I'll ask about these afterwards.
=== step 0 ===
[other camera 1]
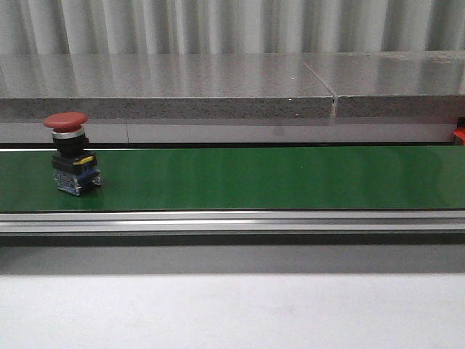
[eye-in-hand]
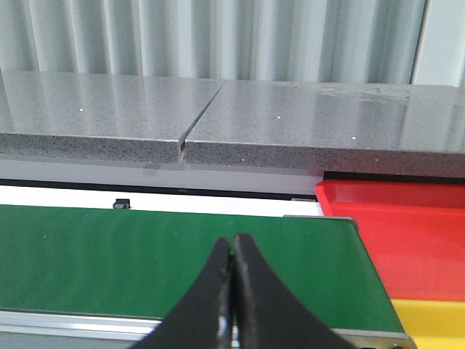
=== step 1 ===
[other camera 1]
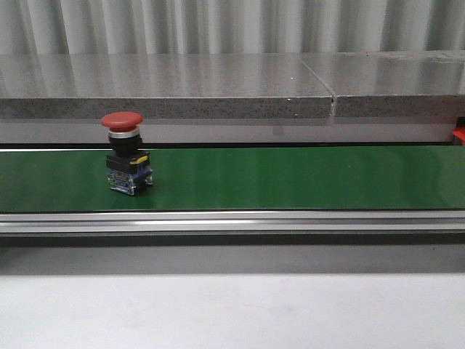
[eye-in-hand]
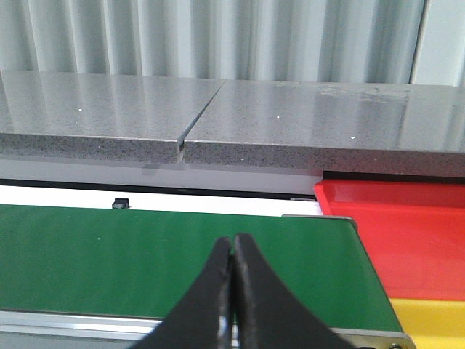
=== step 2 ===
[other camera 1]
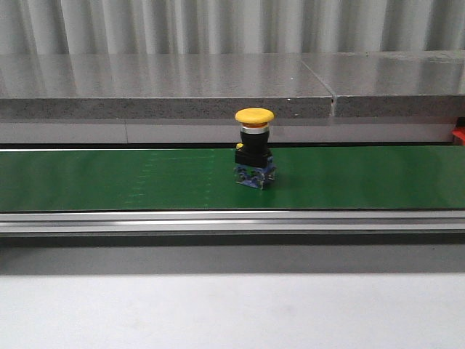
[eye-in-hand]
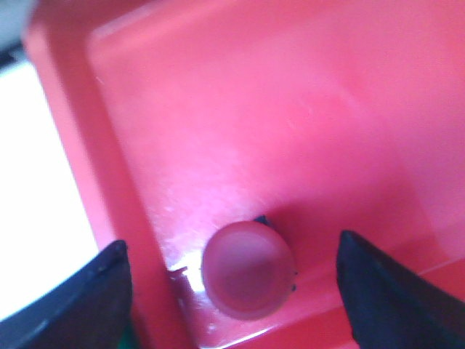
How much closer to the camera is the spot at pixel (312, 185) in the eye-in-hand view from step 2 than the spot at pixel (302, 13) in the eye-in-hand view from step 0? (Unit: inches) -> 32.0
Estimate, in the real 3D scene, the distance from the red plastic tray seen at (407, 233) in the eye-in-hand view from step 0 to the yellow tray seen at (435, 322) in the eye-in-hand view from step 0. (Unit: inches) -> 7.0
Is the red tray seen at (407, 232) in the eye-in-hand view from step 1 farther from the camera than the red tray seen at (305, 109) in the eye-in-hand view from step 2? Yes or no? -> Yes.
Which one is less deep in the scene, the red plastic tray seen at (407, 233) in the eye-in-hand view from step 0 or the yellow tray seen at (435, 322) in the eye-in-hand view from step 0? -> yellow tray
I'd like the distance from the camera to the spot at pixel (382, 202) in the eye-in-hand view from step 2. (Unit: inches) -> 8.2
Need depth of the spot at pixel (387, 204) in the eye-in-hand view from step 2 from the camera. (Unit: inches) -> 8.1
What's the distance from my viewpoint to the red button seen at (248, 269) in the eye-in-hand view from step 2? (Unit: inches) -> 5.5
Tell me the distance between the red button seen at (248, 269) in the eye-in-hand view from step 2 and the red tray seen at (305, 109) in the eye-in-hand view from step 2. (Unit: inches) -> 4.6
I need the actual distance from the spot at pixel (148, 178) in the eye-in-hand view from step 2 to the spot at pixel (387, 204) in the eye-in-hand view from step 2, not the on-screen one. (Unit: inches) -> 5.7
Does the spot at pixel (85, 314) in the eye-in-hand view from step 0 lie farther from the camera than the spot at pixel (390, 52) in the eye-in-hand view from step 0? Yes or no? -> No.
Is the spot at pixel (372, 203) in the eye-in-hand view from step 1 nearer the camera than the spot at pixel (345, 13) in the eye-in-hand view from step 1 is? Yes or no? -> Yes.
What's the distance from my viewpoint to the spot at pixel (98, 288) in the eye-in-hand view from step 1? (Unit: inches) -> 11.1
